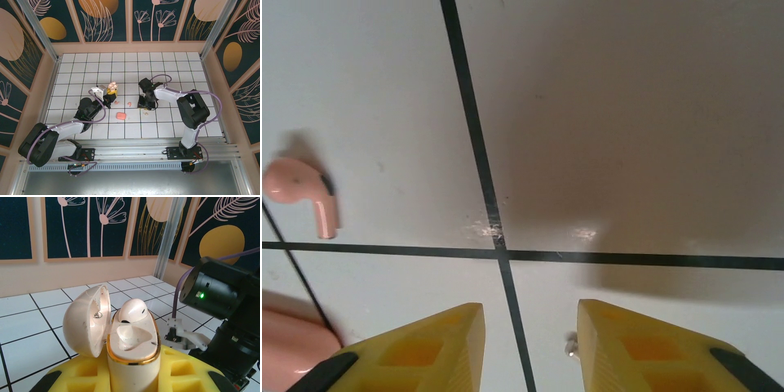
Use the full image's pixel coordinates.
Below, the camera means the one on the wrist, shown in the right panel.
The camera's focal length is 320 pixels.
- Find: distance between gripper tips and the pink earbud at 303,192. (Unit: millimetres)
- 85 millimetres.
